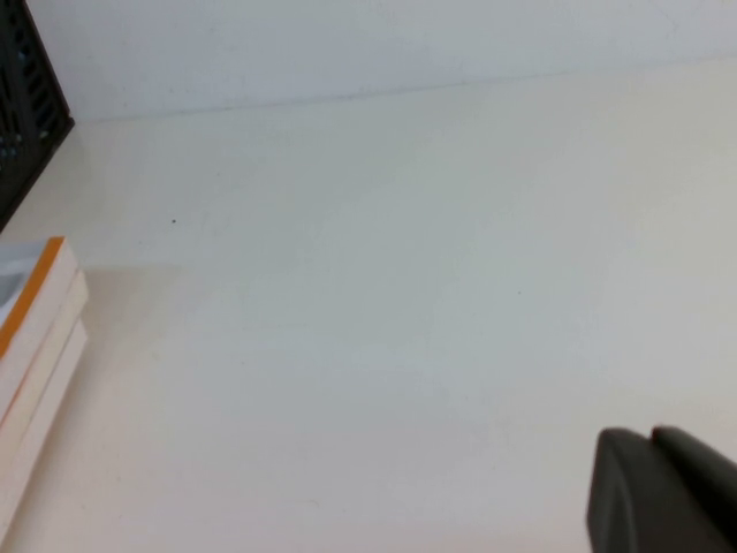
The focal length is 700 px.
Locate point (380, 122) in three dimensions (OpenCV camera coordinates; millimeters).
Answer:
(11, -133, 553)

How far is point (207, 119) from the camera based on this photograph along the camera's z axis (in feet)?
1.924

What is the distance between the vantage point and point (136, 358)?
1.229ft

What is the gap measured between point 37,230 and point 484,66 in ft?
1.191

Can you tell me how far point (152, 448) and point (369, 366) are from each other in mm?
110

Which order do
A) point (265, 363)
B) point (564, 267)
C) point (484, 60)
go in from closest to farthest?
point (265, 363), point (564, 267), point (484, 60)

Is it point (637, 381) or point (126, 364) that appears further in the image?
point (126, 364)

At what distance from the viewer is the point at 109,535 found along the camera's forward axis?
29.5 centimetres

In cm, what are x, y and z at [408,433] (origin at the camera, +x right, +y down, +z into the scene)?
(1.9, 6.5, 32.0)

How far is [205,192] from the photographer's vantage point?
49.9 cm

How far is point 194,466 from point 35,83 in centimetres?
38.4

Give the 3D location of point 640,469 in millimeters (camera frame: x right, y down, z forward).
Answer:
(38, 25, 99)

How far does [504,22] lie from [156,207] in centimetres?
30.3

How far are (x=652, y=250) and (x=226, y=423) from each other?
0.835 feet

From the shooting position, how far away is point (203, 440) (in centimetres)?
32.8

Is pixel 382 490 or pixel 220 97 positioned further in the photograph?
pixel 220 97

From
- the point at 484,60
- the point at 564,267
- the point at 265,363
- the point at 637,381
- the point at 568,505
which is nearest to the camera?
the point at 568,505

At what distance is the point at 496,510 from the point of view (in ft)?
0.942

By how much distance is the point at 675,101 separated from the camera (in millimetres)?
529

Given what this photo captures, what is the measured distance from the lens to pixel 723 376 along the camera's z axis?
0.328 metres

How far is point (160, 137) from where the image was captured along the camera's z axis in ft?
1.869

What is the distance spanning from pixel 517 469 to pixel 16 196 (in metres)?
0.407

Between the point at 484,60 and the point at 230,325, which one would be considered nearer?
the point at 230,325
